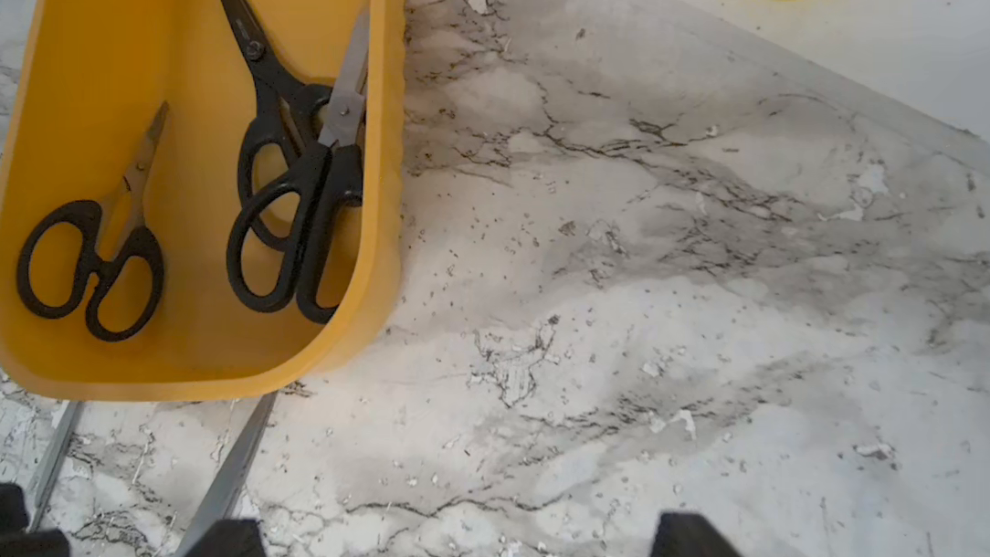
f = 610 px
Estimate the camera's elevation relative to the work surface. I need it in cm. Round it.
Approximately 25 cm.
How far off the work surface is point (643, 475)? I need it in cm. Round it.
Approximately 0 cm.
